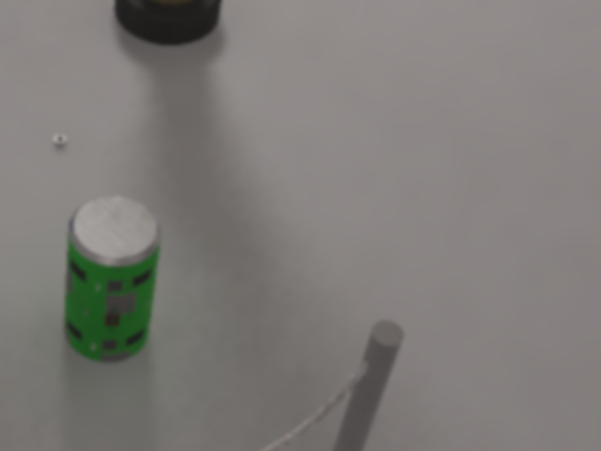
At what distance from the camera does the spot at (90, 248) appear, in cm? approximately 93.4 centimetres
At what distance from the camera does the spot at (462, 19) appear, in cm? approximately 136.2 centimetres
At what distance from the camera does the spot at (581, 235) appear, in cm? approximately 118.9 centimetres
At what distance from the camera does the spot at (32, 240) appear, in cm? approximately 109.0 centimetres
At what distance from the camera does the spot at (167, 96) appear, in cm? approximately 122.7 centimetres
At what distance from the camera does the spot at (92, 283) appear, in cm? approximately 95.0 centimetres
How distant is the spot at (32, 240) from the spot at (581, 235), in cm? approximately 45.8 centimetres
